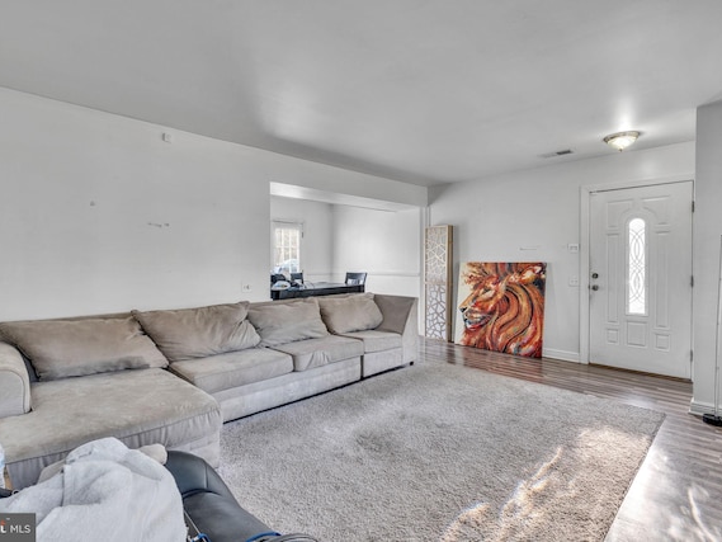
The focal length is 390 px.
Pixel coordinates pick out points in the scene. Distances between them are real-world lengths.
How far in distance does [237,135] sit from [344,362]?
95.4 inches

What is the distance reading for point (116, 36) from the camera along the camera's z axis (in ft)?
6.94

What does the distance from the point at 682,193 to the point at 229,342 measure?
478cm

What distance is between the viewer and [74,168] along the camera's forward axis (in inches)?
119

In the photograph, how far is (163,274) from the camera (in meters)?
3.52

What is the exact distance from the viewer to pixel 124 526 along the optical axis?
0.82 meters

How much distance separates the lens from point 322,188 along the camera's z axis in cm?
481

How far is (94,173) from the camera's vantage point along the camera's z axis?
10.3 feet

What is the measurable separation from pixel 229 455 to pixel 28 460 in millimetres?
1084

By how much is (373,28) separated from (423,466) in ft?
8.18

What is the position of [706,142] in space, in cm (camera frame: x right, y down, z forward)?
(273, -101, 315)

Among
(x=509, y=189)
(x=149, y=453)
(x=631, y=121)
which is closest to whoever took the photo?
(x=149, y=453)

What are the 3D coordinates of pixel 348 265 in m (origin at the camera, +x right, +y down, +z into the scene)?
(-0.27, -0.10, 8.07)

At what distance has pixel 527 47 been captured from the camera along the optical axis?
7.44ft

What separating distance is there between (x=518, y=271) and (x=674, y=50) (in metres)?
3.28

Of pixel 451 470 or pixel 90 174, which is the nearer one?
pixel 451 470

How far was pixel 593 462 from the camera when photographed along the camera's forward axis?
2.42m

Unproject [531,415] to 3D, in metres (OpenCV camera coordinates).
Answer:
(1.35, 1.15, 3.13)

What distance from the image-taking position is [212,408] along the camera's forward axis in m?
2.24

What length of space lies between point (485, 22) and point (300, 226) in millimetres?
6357

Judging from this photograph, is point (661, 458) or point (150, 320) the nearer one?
point (661, 458)

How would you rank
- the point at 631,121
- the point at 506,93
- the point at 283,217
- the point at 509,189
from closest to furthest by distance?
1. the point at 506,93
2. the point at 631,121
3. the point at 509,189
4. the point at 283,217

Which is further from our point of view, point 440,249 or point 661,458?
point 440,249
